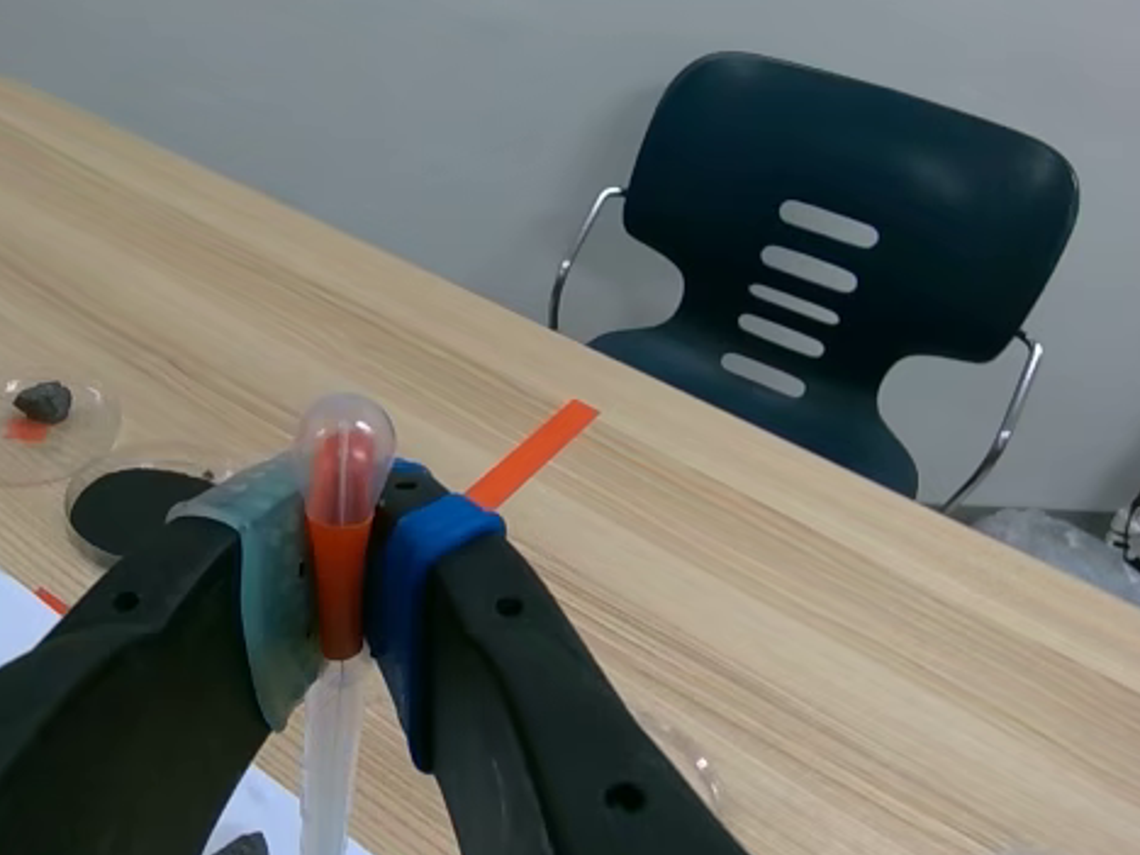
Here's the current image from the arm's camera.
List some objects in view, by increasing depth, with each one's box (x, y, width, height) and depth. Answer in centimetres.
clear petri dish: [633, 709, 93, 109], 40.5 cm
clear petri dish: [63, 443, 173, 125], 46.7 cm
dark gray rock: [12, 380, 61, 44], 50.1 cm
dark green chair: [551, 54, 528, 455], 107.5 cm

